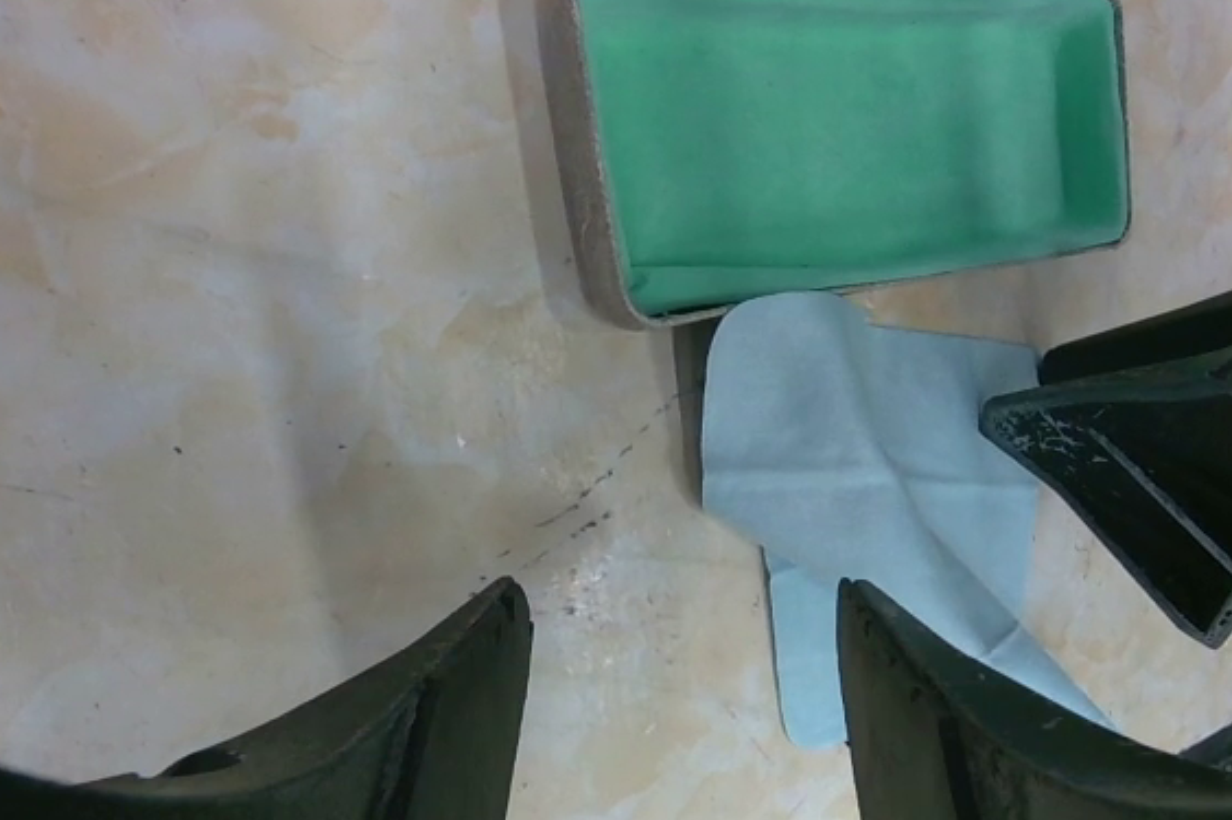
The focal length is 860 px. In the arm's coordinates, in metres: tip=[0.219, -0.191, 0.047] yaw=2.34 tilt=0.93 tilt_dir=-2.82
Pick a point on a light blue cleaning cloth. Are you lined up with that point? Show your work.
Light blue cleaning cloth: at (850, 460)
Spot straight below the gripper: (597, 574)
Error right in the picture: about 0.051 m
Error up in the picture: about 0.023 m
Picture right, in the arm's axes = (cos(yaw), sin(yaw)) = (cos(2.34), sin(2.34)) = (-0.696, 0.718)
Picture up, in the arm's axes = (-sin(yaw), cos(yaw)) = (-0.718, -0.696)
Move = error right * picture right + error up * picture up = 0.051 * (-0.696, 0.718) + 0.023 * (-0.718, -0.696) = (-0.052, 0.021) m
Goal = tip + move = (0.219, -0.191) + (-0.052, 0.021) = (0.167, -0.170) m
Length of the move = sqrt((-0.052)^2 + 0.021^2) = 0.056 m
Lined up (within 0.02 m)? 0.056 >= 0.02, so no
